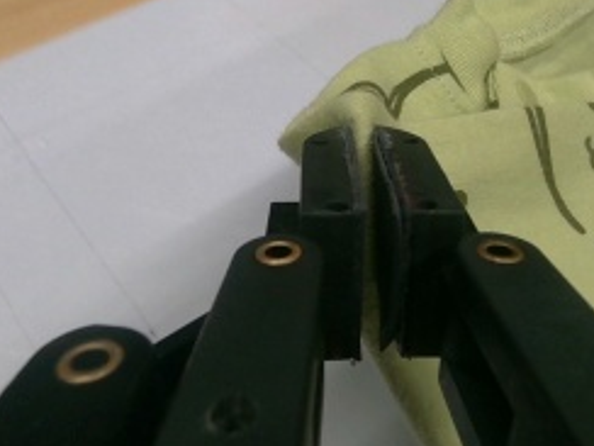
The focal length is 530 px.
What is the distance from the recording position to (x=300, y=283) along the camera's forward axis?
0.233 feet

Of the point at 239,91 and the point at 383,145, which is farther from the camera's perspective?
the point at 239,91

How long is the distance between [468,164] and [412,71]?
25 mm

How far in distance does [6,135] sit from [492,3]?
0.187 m

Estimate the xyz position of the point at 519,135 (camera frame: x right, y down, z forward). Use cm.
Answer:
(4.9, -1.9, 11.4)

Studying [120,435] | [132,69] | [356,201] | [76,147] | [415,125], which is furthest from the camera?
[132,69]

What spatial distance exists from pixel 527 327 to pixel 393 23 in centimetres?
23.0

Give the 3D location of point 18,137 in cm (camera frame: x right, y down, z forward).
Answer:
(-11.0, -3.4, 21.5)

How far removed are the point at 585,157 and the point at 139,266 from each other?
0.462 ft

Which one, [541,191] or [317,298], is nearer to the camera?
[317,298]

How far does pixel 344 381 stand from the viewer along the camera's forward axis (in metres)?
0.163

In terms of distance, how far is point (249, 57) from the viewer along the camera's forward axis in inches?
9.60

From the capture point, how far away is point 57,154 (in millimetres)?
210

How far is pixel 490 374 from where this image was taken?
73 millimetres

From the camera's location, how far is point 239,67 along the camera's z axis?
240 mm

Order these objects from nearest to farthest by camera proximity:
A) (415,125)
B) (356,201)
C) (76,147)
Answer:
(356,201)
(415,125)
(76,147)

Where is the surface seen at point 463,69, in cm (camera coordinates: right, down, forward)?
(3.9, -3.6, 12.1)

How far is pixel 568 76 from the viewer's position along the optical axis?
13.9cm

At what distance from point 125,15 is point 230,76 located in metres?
0.068

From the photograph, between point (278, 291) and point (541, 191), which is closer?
point (278, 291)

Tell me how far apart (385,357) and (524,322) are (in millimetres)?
42

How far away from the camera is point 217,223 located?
0.636 ft

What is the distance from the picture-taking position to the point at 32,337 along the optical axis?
0.170 metres
